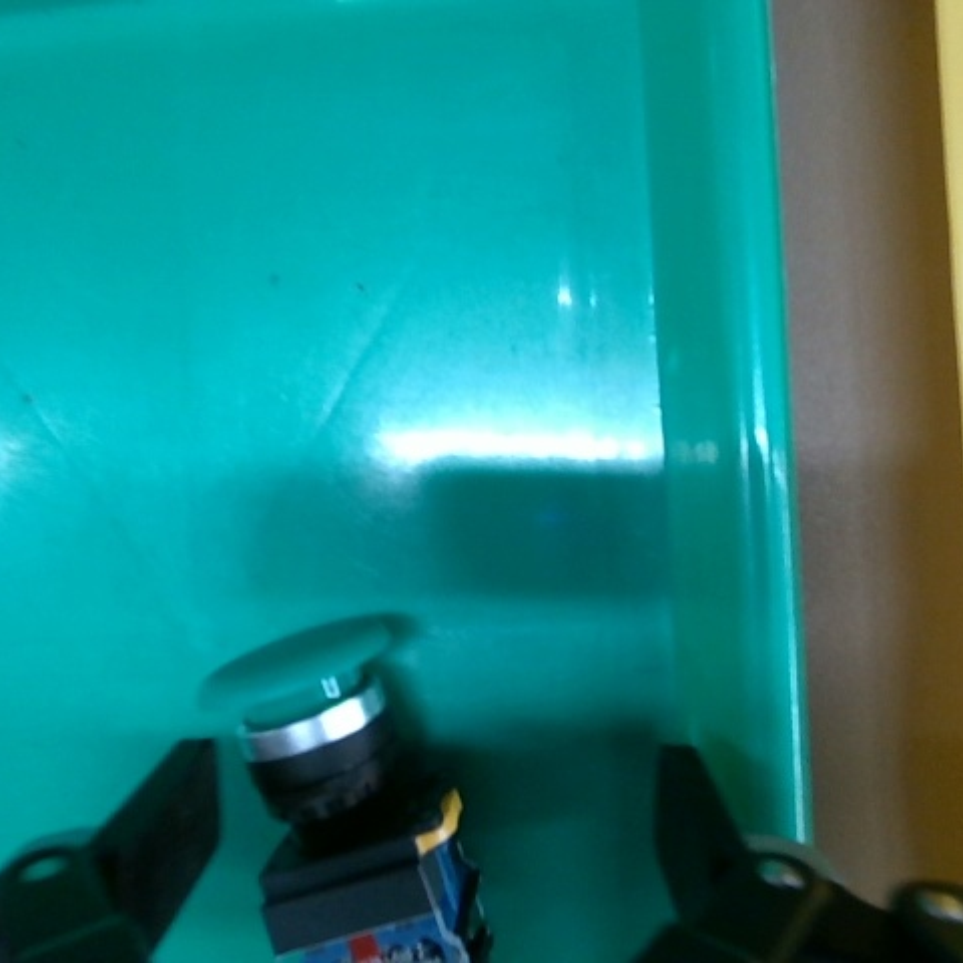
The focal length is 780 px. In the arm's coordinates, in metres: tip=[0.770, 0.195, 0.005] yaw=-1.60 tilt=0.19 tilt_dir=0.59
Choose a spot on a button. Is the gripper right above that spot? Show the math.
Button: at (322, 693)
Where the gripper would land: (445, 767)
Offset right in the picture ≈ -0.022 m
Offset up in the picture ≈ 0.019 m
Picture right, in the arm's axes = (cos(yaw), sin(yaw)) = (cos(-1.60), sin(-1.60)) = (-0.029, -1.000)
Picture up, in the arm's axes = (-sin(yaw), cos(yaw)) = (1.000, -0.029)
Move = offset right × picture right + offset up × picture up = -0.022 × (-0.029, -1.000) + 0.019 × (1.000, -0.029) = (0.020, 0.021) m
New position = tip + move = (0.770, 0.195) + (0.020, 0.021) = (0.790, 0.216) m
Distance to move = √(0.020² + 0.021²) = 0.029 m
Lined up (within 0.02 m)? 0.029 ≥ 0.02, so no
